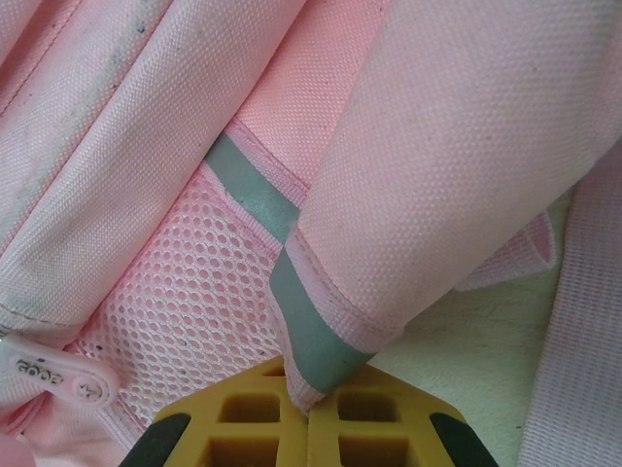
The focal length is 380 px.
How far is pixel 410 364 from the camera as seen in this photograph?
135 millimetres

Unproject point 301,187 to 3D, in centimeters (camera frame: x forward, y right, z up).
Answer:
(9.6, -0.3, 1.1)

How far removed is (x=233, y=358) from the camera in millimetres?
109

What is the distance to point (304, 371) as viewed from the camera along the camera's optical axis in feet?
0.225

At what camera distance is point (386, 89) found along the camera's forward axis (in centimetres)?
6.2

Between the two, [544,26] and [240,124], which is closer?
[544,26]

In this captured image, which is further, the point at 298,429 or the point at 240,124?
the point at 240,124

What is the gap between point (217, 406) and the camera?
0.067 metres

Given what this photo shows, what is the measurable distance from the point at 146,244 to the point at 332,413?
74mm

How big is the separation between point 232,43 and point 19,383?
0.106m

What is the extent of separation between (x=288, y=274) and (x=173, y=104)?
2.06 inches

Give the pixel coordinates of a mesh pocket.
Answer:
[186,292]

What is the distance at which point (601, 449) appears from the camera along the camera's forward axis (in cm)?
10.6

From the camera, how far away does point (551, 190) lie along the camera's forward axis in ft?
0.201

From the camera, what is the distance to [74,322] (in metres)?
0.107

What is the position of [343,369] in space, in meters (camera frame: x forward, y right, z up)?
(0.067, 0.005, -0.024)

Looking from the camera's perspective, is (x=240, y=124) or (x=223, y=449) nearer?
(x=223, y=449)
